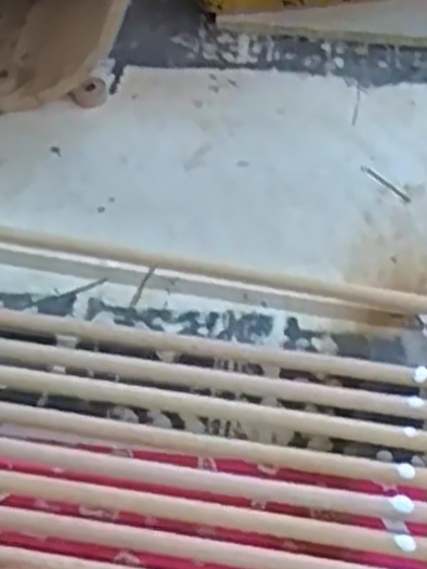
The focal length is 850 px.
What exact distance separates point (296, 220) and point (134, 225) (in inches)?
4.12

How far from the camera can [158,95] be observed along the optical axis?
0.612 meters

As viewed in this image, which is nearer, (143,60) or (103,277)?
(103,277)

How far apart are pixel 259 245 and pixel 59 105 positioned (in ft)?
0.603

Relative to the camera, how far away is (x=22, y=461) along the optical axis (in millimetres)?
450

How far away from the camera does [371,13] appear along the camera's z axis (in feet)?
2.174

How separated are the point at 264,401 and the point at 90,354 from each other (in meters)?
0.102

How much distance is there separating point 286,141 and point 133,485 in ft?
0.862

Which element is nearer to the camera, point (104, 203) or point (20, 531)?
point (20, 531)

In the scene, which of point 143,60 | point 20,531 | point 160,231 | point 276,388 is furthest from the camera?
point 143,60

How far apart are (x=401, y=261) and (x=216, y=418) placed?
0.160 m

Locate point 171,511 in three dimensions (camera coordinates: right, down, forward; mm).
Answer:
(-21, 112, 440)

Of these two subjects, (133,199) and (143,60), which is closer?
(133,199)

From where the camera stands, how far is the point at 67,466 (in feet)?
1.476

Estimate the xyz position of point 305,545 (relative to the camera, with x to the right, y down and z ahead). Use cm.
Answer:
(4.5, 12.6, 43.0)

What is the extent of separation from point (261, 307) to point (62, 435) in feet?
0.453

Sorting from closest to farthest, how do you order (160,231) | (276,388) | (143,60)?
(276,388) → (160,231) → (143,60)

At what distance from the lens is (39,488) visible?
44.2 centimetres

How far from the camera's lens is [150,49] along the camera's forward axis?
0.647 m

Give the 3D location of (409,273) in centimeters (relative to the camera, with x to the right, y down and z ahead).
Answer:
(12.2, -0.7, 53.0)

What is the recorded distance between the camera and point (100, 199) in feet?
1.834

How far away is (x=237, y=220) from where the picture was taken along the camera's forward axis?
1.808ft

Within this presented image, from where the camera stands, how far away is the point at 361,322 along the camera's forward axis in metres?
0.510
